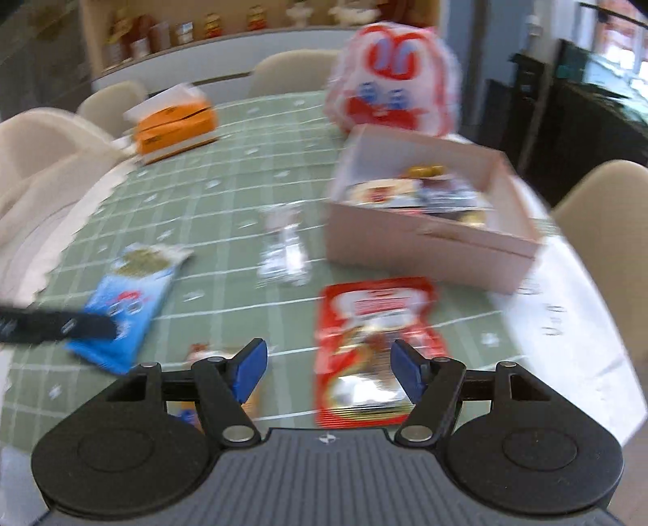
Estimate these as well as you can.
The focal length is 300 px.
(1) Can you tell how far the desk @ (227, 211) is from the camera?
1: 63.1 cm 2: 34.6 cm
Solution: 2: 34.6 cm
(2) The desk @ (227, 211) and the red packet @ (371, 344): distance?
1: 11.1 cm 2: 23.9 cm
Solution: 2: 23.9 cm
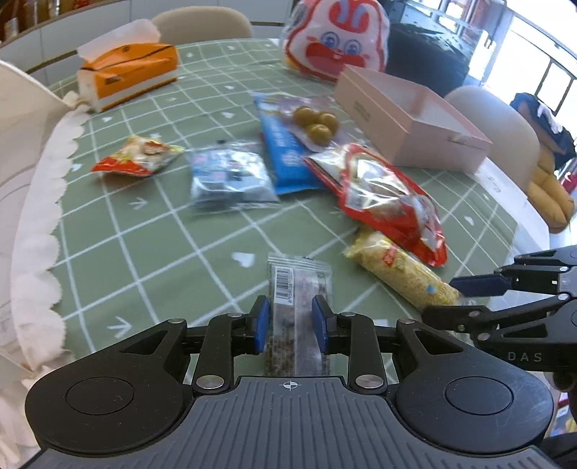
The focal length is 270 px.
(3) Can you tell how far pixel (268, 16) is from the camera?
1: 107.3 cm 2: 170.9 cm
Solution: 1: 107.3 cm
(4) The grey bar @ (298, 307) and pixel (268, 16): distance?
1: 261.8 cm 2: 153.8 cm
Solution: 2: 153.8 cm
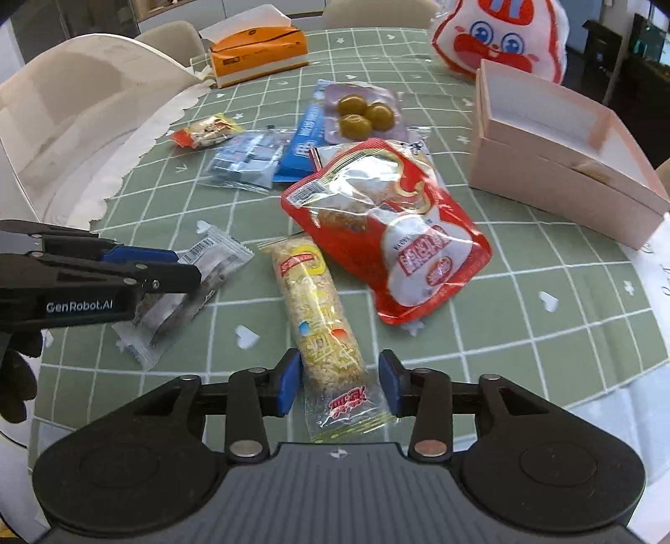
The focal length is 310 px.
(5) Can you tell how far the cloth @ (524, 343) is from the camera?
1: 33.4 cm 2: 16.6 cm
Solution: 2: 16.6 cm
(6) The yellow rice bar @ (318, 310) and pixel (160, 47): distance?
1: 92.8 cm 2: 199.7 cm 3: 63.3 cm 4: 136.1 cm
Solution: 4: 136.1 cm
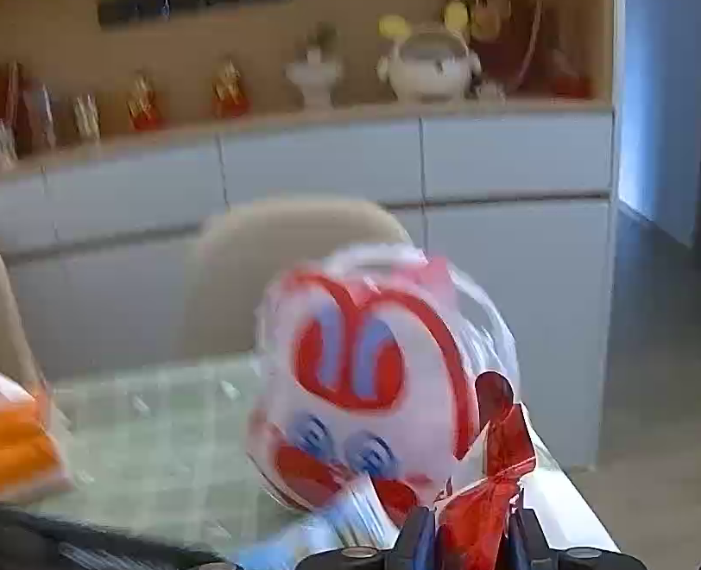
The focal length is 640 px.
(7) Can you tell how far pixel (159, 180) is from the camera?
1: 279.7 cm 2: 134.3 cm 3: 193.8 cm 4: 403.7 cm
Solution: 2: 134.3 cm
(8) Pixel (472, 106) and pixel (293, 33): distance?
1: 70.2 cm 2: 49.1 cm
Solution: 2: 49.1 cm
